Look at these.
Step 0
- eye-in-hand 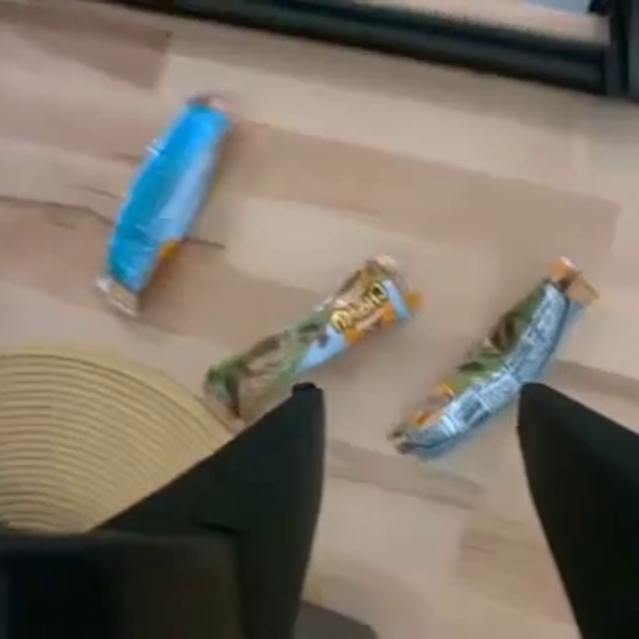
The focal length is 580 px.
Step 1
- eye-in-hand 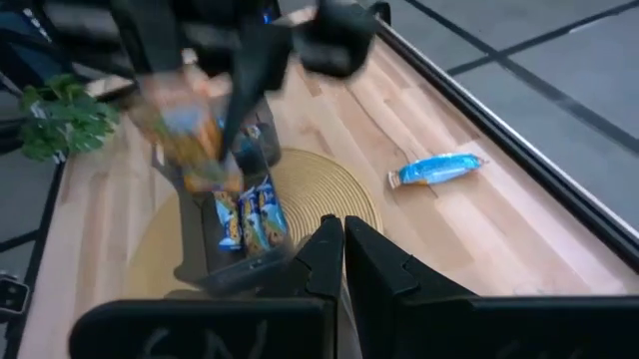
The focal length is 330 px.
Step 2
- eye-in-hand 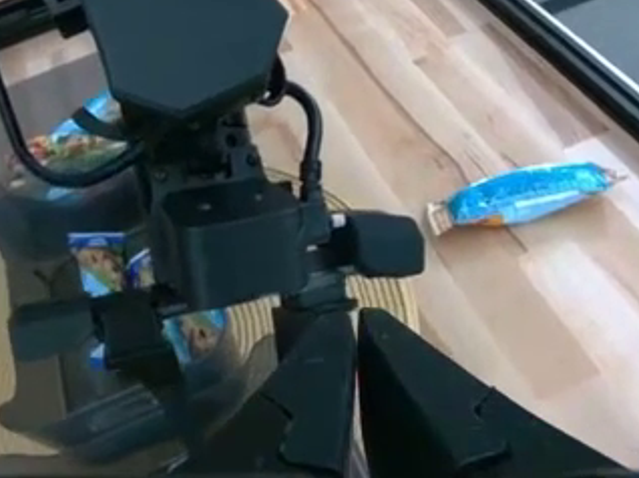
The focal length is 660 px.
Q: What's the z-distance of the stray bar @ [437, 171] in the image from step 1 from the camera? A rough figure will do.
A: 46cm
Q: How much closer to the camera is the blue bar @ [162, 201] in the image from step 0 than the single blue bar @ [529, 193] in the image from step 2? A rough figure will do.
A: 14cm
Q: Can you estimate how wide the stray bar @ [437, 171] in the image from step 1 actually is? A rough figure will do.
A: 4cm
